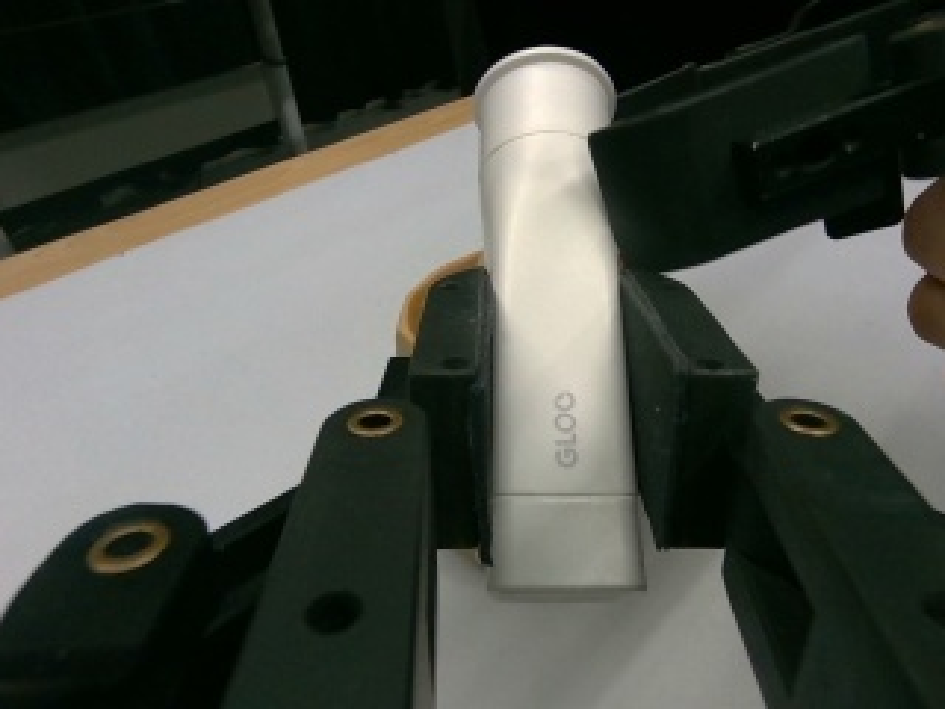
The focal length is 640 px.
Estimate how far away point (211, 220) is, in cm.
43.5
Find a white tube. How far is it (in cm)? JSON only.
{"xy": [565, 553], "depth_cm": 8.6}
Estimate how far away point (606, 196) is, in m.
0.097
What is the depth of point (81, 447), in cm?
26.0
